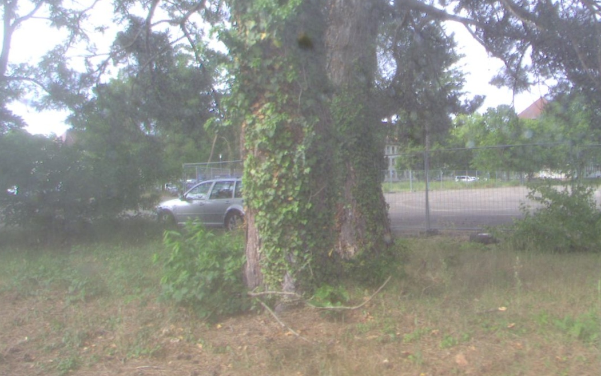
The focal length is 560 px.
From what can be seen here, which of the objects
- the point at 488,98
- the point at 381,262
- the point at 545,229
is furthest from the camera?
the point at 488,98

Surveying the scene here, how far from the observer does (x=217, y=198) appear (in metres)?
14.6

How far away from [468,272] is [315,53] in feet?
10.2

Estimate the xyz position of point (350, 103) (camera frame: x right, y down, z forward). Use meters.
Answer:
(0.65, -1.02, 7.07)

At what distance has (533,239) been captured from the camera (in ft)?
30.8

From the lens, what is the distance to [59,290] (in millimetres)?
6592

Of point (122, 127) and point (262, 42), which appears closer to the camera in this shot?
point (262, 42)

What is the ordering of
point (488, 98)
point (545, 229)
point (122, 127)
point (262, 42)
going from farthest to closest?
point (488, 98), point (122, 127), point (545, 229), point (262, 42)

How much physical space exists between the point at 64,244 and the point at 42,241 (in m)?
0.72

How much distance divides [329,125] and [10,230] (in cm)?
984

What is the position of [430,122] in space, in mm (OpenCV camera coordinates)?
(3160, -1541, 13364)

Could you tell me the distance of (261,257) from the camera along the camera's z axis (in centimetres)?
481

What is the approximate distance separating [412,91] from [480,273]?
747 centimetres

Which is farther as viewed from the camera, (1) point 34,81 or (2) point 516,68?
(1) point 34,81

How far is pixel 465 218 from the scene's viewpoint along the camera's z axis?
1850 centimetres

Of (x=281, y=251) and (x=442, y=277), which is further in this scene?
(x=442, y=277)

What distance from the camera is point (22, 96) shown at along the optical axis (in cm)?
1625

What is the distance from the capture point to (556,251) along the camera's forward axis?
9.07 m

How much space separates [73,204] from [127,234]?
126 centimetres

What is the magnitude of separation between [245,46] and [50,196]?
8.98m

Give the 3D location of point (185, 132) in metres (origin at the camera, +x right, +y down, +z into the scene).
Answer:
(-2.53, -1.20, 13.05)

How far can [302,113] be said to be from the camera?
15.3 feet

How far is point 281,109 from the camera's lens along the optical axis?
467 cm
